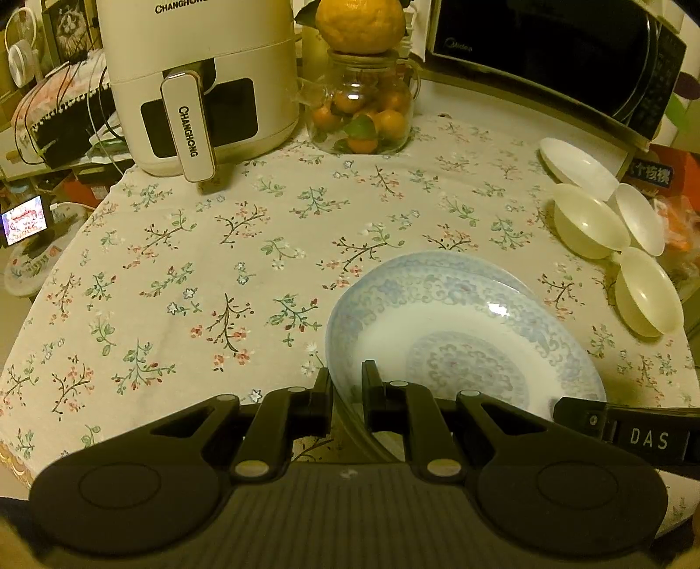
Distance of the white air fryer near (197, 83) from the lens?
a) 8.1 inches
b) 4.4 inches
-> a) 8.1 inches
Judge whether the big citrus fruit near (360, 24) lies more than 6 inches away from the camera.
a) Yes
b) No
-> a) Yes
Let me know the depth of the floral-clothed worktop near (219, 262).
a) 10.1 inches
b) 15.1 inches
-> a) 10.1 inches
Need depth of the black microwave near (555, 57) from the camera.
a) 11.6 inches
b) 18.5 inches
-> a) 11.6 inches
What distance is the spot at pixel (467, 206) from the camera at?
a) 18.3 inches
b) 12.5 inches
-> b) 12.5 inches
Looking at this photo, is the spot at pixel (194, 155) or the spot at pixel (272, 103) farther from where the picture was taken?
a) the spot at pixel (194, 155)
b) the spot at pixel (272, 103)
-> b) the spot at pixel (272, 103)
